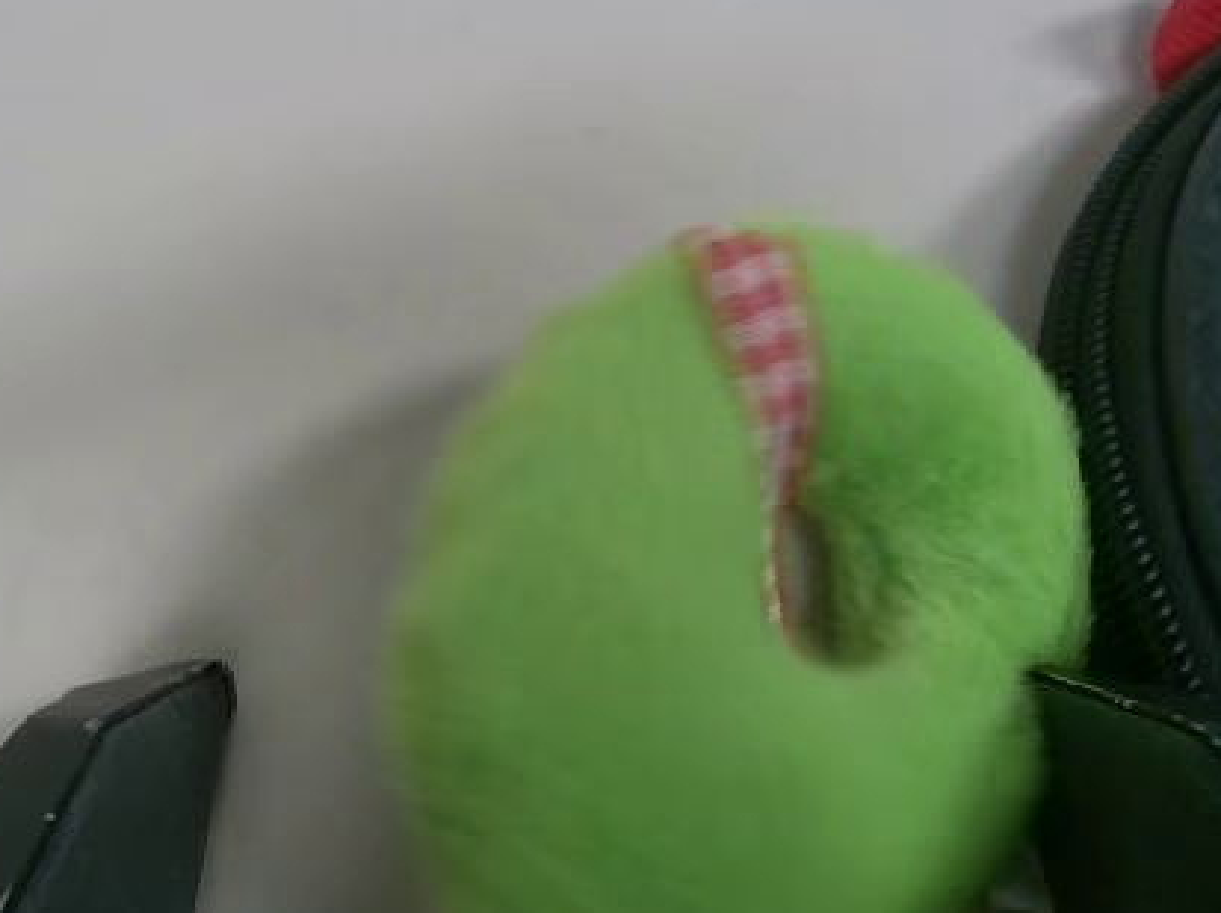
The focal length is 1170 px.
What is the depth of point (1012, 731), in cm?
9.4
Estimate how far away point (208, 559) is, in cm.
11.1
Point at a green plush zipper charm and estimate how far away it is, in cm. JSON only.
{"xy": [711, 808], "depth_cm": 8.0}
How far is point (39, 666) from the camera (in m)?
0.105
